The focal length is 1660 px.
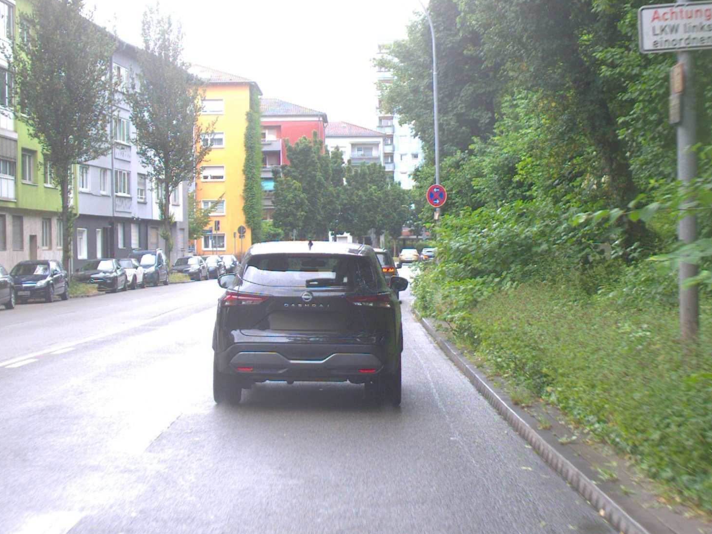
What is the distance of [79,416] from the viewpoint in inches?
608

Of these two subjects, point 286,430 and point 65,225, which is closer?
point 286,430

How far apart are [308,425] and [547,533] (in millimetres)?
5689

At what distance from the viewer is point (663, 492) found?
32.5ft

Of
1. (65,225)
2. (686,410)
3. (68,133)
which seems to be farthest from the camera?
(65,225)

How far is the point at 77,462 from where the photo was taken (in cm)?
1224

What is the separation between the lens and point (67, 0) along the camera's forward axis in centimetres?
6285

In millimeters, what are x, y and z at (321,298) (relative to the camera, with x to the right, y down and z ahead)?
(-311, 277, 14983)

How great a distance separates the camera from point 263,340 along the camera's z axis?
15.0m

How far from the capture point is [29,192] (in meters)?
70.2

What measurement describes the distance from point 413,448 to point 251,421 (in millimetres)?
2275

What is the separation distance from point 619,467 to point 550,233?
13.7 metres

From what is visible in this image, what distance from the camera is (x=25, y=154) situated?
227 feet

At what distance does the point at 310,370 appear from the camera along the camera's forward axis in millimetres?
14898

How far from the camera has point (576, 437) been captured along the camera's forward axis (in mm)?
12849

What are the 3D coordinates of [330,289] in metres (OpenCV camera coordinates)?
(-0.23, 0.20, 14.94)

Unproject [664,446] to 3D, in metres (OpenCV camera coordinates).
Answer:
(1.83, 1.06, 9.89)

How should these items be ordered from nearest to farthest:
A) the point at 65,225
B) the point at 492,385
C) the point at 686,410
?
the point at 686,410 → the point at 492,385 → the point at 65,225

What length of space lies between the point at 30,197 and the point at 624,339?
59.5 m

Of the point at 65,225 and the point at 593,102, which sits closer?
the point at 593,102

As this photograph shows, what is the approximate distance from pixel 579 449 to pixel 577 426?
1.57 metres

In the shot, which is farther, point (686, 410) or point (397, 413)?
point (397, 413)

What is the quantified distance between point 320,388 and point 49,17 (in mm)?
50559
